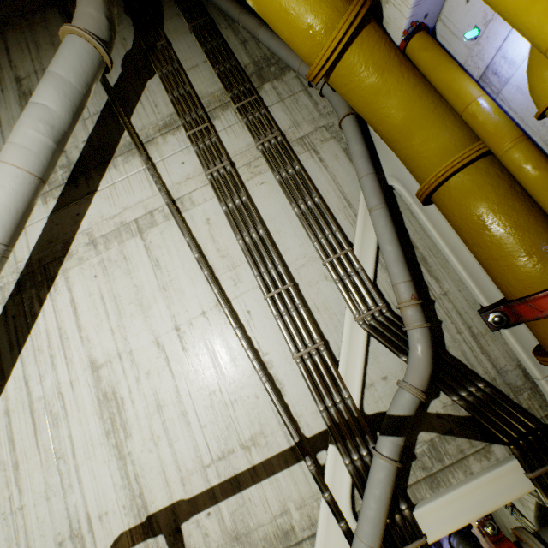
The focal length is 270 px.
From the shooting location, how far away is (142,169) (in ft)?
15.0

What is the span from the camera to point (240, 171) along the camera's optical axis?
4.33 meters

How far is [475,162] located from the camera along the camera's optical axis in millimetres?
2936

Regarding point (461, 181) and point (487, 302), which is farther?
point (487, 302)

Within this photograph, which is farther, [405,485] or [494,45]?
[405,485]

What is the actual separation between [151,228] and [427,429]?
4585 mm

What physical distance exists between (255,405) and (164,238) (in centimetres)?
272

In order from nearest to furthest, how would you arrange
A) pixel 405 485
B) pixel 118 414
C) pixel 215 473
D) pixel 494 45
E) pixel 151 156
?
1. pixel 494 45
2. pixel 405 485
3. pixel 215 473
4. pixel 118 414
5. pixel 151 156

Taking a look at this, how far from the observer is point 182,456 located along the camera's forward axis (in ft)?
11.1

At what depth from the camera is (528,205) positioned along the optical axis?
2758 millimetres

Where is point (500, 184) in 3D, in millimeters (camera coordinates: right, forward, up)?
(2341, 2832, 925)

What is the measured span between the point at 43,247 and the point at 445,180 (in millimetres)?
5807

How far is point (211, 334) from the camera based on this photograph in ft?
12.2

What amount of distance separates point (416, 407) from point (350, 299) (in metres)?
1.35

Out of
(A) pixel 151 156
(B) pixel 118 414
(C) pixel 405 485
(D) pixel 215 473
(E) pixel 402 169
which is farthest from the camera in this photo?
(A) pixel 151 156

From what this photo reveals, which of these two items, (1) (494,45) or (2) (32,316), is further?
(2) (32,316)

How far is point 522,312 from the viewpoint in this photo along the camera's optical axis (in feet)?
9.02

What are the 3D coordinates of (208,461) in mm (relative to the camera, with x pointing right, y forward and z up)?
(-798, 3338, -2290)

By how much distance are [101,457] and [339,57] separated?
5.64m

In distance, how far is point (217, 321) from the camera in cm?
376

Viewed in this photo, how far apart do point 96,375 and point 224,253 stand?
2.43m

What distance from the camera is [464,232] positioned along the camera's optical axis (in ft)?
10.2

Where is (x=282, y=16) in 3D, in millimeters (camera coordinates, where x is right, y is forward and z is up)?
(90, 3018, 2834)
